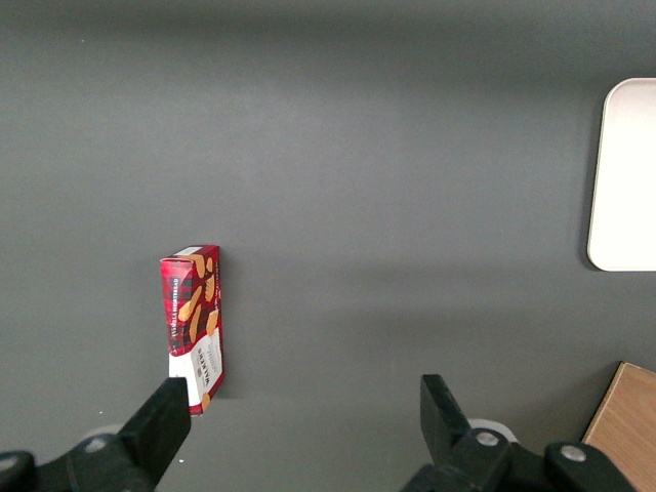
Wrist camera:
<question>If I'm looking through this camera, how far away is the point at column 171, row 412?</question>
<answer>12.5 cm</answer>
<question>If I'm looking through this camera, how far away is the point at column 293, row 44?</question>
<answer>51.7 cm</answer>
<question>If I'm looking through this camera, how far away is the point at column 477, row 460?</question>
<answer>8.8 cm</answer>
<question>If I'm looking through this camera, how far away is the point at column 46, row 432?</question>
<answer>59.4 cm</answer>
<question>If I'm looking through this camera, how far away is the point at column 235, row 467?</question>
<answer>60.6 cm</answer>
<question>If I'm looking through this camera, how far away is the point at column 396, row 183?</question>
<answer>54.6 cm</answer>
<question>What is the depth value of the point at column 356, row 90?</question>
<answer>52.6 cm</answer>
